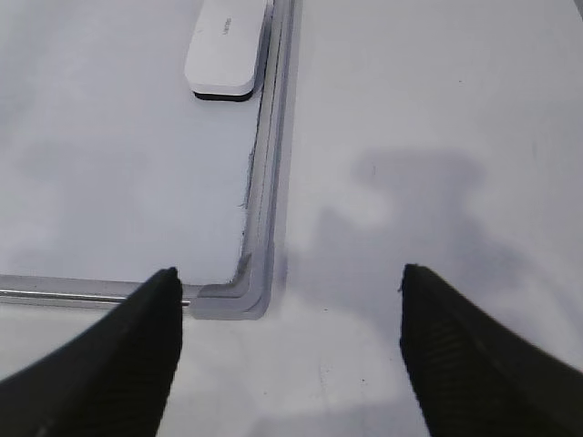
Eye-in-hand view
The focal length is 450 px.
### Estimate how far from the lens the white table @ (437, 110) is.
40.8 cm.

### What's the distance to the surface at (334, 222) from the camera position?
34.7 cm.

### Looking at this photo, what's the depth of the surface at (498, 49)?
45.1 cm.

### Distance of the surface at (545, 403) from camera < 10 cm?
Yes.

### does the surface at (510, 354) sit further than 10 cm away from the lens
No.

